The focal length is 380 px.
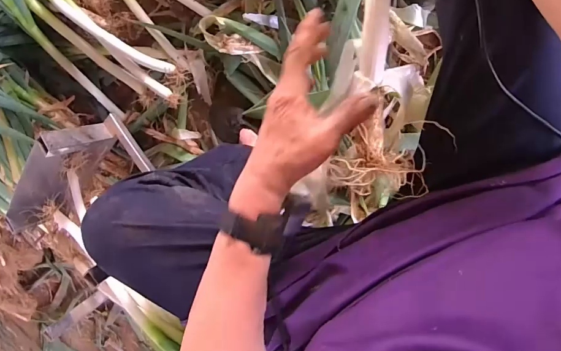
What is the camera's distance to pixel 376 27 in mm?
307

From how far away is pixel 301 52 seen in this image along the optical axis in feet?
1.012

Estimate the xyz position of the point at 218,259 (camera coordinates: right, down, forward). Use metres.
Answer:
(-0.056, 0.074, 0.325)

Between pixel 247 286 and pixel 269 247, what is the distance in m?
0.041

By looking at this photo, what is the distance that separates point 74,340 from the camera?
1265 mm

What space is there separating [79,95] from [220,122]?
1.377 ft

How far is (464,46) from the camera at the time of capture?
30.4cm

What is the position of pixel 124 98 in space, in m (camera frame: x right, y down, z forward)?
(-0.415, -0.188, 0.923)

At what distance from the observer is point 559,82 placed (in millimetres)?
285

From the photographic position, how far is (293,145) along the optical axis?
307 millimetres

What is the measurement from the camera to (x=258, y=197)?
1.048ft

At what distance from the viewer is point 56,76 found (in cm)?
84.8

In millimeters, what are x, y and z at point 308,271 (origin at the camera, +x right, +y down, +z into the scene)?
(28, 102, 390)

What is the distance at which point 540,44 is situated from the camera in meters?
0.279

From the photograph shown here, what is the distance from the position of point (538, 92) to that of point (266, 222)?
27.7cm
